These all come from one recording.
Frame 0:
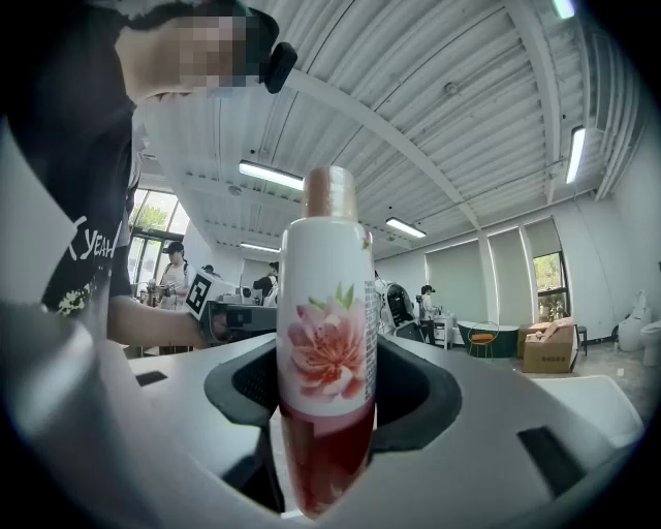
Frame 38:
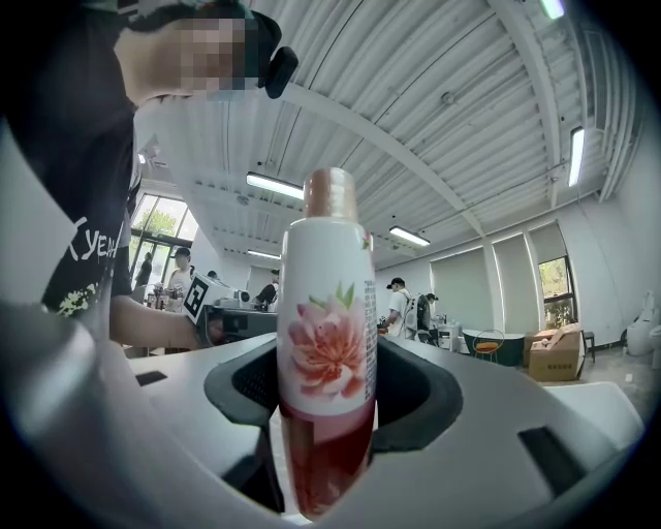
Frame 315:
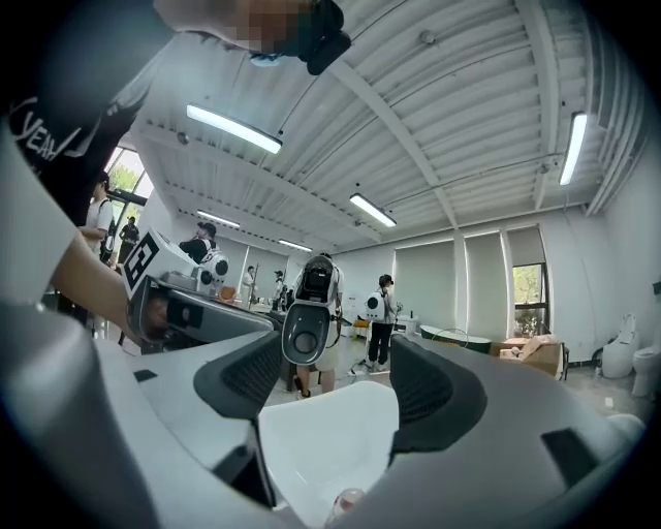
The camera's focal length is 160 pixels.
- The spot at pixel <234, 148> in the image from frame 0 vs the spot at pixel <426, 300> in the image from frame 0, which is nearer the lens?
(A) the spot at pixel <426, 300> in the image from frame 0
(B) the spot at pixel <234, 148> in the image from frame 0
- (B) the spot at pixel <234, 148> in the image from frame 0
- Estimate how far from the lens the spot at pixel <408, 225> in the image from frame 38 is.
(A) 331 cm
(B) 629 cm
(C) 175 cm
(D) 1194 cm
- (A) 331 cm
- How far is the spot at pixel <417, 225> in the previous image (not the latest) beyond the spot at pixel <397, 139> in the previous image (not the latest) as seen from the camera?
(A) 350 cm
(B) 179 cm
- (B) 179 cm
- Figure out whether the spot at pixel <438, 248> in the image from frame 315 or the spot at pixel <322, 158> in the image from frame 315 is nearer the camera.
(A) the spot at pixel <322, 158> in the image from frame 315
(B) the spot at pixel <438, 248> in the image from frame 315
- (A) the spot at pixel <322, 158> in the image from frame 315
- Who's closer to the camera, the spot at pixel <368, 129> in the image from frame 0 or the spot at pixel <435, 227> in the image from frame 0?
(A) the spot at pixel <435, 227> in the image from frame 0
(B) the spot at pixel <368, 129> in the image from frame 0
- (B) the spot at pixel <368, 129> in the image from frame 0
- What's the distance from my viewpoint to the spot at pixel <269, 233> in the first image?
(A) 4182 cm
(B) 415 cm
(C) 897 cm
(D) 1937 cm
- (B) 415 cm
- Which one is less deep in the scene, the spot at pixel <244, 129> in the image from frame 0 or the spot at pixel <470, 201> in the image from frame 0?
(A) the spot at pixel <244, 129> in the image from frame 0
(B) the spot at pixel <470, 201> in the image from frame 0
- (A) the spot at pixel <244, 129> in the image from frame 0
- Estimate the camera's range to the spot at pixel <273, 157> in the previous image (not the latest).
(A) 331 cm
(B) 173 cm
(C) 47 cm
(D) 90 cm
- (B) 173 cm
